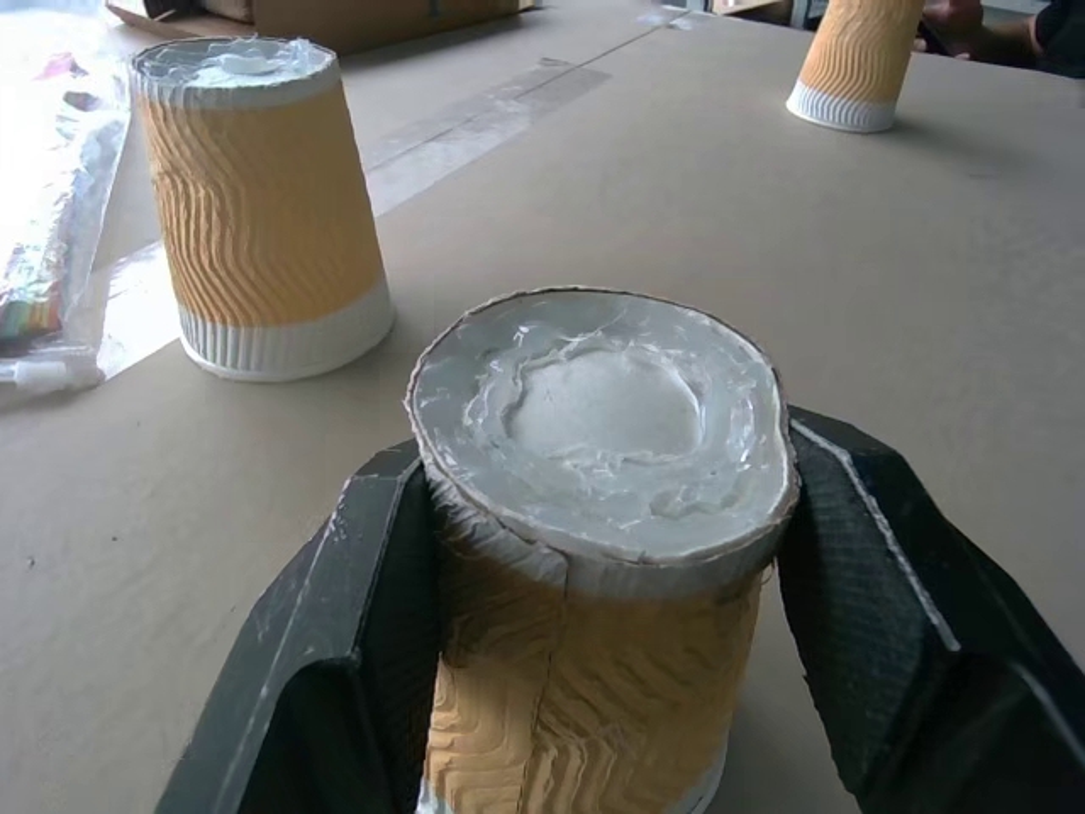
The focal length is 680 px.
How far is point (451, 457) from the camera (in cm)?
7.9
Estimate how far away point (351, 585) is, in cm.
6.4
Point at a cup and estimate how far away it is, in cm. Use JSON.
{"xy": [594, 558], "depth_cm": 7.0}
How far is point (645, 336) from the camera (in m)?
0.100
